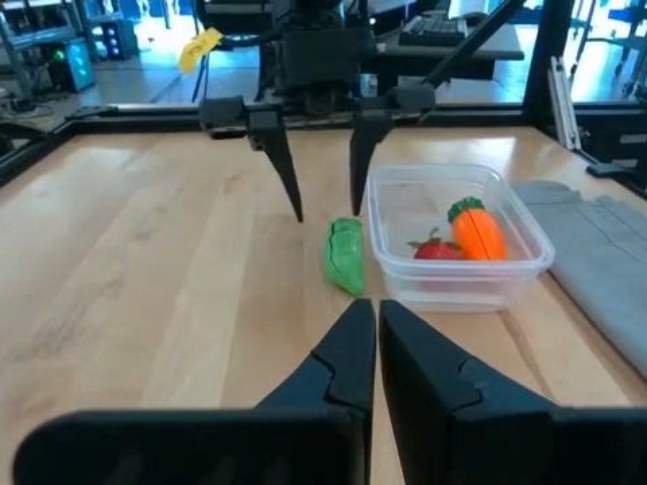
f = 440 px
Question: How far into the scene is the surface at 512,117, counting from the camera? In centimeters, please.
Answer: The depth is 69.1 cm.

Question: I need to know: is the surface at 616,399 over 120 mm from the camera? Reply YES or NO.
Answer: YES

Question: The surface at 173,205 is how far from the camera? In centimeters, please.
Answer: Estimated at 47.0 cm.

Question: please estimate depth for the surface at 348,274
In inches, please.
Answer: Its depth is about 13.2 in.

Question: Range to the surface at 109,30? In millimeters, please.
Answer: Maybe 4455 mm.

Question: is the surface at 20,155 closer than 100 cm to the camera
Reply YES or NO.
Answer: YES

